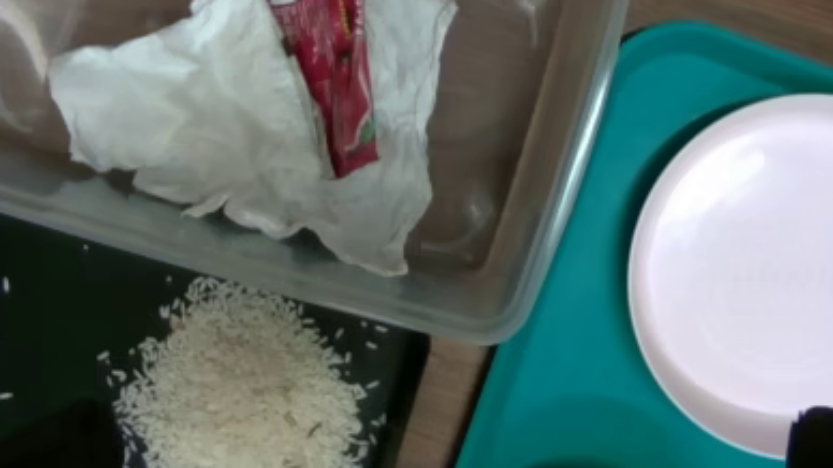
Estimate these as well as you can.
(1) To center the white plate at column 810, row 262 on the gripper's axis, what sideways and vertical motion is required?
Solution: right by 18.8 cm and down by 12.6 cm
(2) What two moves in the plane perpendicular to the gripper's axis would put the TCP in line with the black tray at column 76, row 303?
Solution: left by 20.3 cm and down by 14.4 cm
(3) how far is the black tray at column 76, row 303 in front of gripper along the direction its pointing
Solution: 23.2 cm
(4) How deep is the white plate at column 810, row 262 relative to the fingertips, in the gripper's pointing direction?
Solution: 24.5 cm
